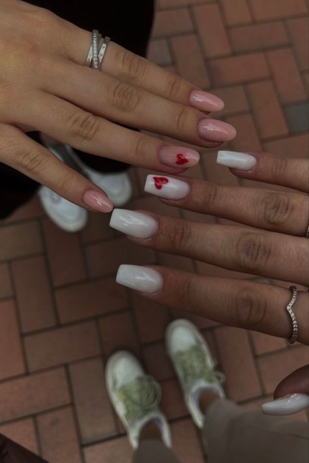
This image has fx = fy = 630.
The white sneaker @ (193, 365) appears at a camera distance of 1.5 meters.
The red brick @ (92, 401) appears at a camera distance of 1.5 meters.
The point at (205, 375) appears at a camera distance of 1.5 meters.
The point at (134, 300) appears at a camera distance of 1.5 meters.
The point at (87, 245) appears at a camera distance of 1.5 meters.
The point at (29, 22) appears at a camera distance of 1.0 meters.
